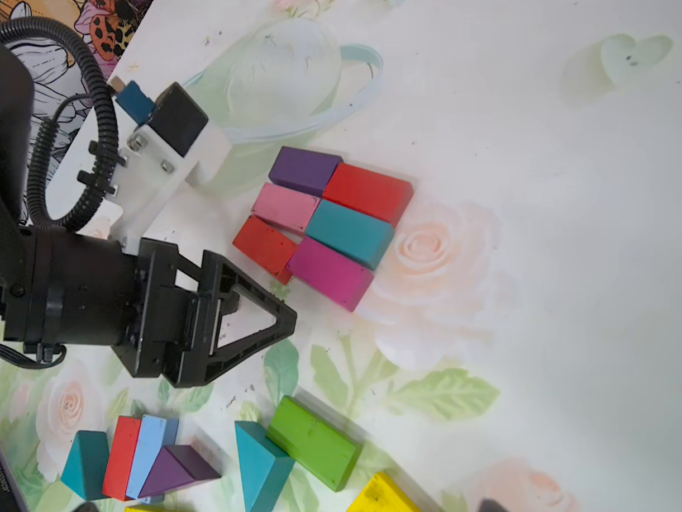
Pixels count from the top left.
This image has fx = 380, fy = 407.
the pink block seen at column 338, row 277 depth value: 0.27 m
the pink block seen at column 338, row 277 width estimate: 0.03 m
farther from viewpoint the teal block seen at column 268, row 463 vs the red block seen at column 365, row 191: the red block
